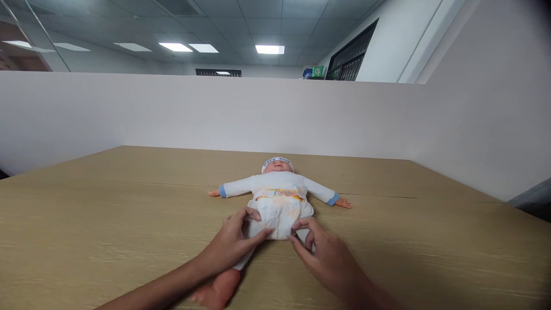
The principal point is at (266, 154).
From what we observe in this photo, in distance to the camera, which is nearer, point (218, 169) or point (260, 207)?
point (260, 207)

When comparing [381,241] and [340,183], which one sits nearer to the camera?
[381,241]

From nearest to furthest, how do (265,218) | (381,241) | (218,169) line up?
1. (265,218)
2. (381,241)
3. (218,169)

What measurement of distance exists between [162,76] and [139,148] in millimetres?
622

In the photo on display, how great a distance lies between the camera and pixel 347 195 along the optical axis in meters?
0.527

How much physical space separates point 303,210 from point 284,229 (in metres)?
0.069

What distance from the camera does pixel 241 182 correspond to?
1.522ft

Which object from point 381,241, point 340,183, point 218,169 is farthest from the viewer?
point 218,169

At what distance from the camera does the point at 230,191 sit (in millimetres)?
453

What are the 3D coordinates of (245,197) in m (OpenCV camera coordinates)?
(-0.071, 0.190, 0.459)

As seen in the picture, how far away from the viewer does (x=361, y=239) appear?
337mm

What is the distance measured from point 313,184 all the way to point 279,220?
192mm

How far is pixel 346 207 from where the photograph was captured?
1.412ft

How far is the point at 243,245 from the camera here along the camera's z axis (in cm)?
24.7

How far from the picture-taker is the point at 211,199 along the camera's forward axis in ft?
1.532

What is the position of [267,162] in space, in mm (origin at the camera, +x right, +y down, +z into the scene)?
(6, 39, 527)

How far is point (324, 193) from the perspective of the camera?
431 mm

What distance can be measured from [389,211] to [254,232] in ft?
1.428

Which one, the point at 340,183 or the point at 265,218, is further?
the point at 340,183

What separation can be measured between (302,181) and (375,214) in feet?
0.816

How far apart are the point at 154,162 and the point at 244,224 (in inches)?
39.46

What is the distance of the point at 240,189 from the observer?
0.449 m

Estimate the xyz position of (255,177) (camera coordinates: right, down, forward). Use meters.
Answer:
(-0.037, 0.104, 0.472)
